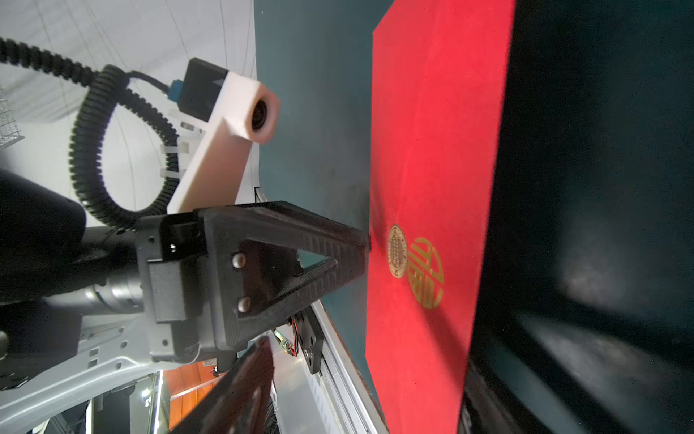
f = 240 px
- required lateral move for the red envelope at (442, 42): right
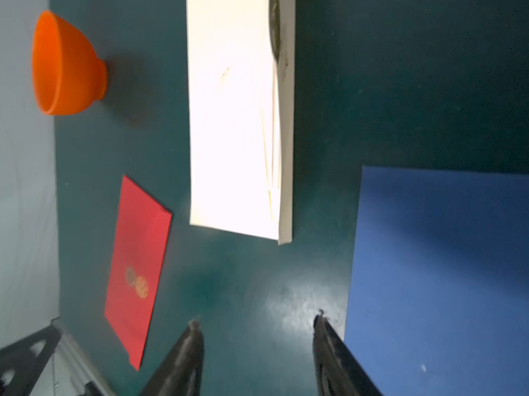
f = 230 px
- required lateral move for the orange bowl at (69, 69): left
